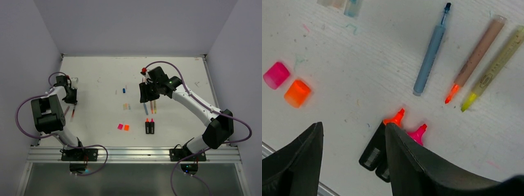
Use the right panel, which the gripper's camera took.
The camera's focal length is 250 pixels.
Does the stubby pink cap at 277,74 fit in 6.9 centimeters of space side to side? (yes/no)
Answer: yes
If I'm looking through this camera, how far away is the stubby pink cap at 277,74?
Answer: 33.7 centimeters
